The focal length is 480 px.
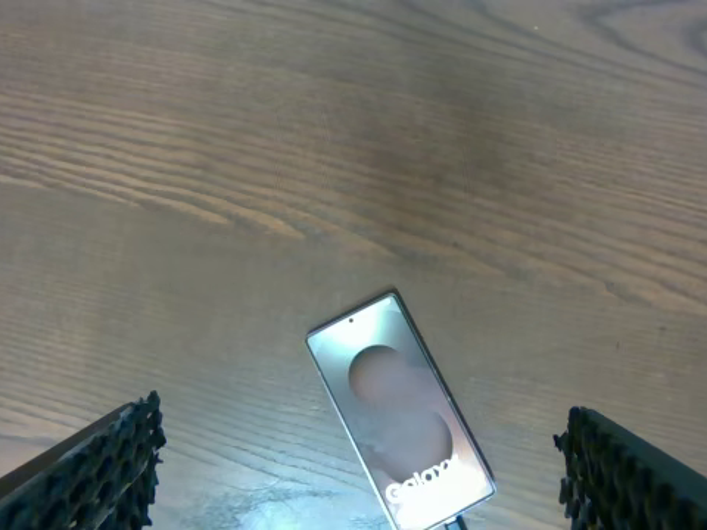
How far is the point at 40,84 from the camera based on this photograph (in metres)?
0.420

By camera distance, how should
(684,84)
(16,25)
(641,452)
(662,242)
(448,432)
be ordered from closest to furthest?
(641,452) < (448,432) < (662,242) < (684,84) < (16,25)

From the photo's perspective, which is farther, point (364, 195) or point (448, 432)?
point (364, 195)

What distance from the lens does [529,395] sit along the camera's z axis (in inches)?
14.07

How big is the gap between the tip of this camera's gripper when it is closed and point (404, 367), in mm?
267

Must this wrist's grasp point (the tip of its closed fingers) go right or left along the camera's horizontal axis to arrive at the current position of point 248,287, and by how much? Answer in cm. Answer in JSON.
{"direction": "left", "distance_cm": 8.5}

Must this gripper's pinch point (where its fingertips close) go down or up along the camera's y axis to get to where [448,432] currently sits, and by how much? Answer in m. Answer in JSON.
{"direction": "down", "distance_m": 0.089}

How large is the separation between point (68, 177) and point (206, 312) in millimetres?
166

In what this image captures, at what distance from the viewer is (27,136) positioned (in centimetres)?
41.1

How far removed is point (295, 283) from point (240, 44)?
0.714ft

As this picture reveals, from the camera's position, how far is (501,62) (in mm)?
410

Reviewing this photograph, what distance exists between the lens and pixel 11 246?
0.393 meters

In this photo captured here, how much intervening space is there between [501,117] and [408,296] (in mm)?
173

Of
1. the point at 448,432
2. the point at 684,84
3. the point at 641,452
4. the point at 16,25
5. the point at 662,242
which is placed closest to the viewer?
the point at 641,452

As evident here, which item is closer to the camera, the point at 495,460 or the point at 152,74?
the point at 495,460

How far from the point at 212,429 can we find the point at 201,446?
0.60 inches

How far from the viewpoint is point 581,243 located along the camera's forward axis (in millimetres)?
378

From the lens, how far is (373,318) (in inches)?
14.25

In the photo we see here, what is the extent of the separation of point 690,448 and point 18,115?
0.603 meters

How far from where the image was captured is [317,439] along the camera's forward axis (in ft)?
1.171

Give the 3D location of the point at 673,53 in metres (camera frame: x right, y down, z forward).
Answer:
(0.282, -0.186, 0.407)

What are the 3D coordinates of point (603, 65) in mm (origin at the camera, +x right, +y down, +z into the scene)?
(218, -174, 406)

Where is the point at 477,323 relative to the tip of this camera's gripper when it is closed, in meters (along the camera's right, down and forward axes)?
(0.094, 0.011, 0.274)

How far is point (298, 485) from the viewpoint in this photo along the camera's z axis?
0.351 meters

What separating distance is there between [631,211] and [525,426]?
0.637ft

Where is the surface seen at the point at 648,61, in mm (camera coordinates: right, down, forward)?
(259, -179, 406)
